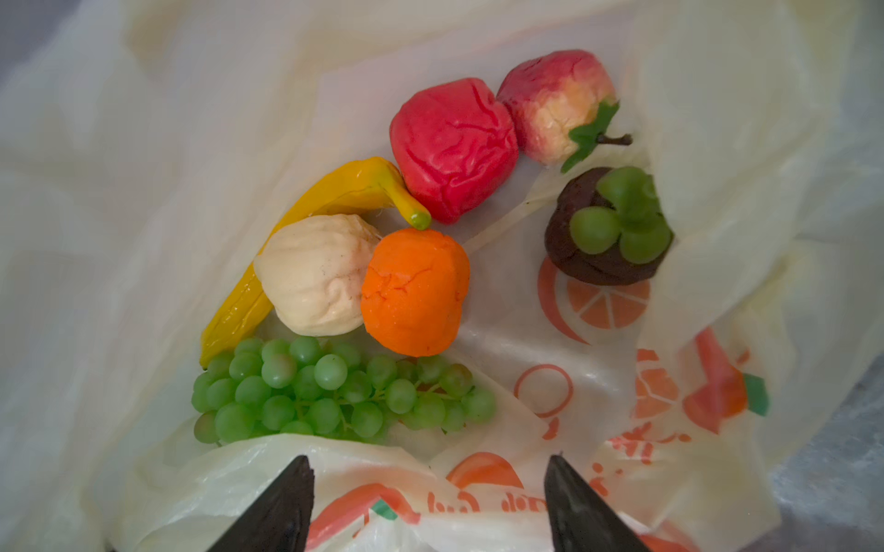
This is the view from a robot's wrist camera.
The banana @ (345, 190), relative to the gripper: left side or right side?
left
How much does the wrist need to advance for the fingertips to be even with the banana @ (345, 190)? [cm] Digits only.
14.4
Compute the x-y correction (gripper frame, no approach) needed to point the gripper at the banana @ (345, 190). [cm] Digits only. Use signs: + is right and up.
-5.6, 5.2
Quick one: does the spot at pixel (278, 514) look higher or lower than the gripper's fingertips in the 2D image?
lower
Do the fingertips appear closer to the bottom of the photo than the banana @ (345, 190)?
yes
